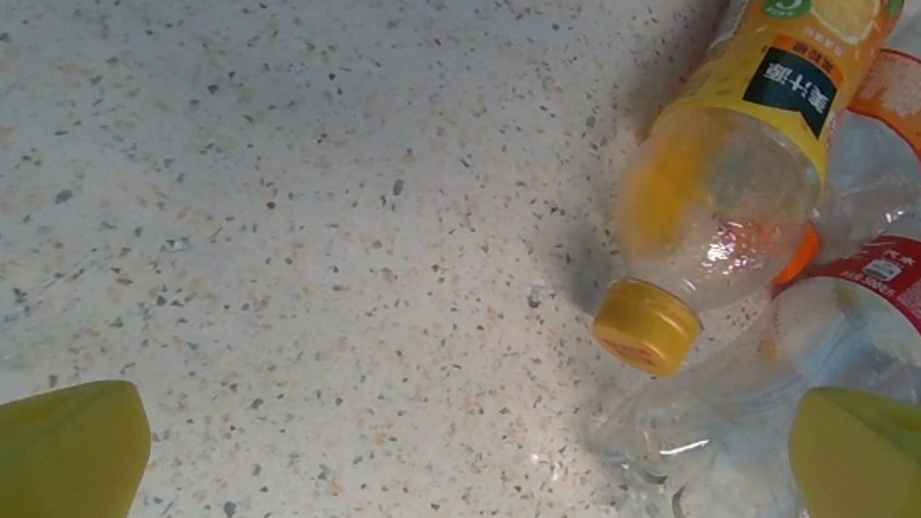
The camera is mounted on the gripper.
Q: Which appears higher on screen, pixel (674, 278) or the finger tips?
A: pixel (674, 278)
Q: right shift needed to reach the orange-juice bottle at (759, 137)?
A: yes
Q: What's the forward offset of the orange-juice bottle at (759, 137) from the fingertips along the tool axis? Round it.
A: around 13 cm
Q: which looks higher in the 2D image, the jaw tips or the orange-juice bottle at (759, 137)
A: the orange-juice bottle at (759, 137)
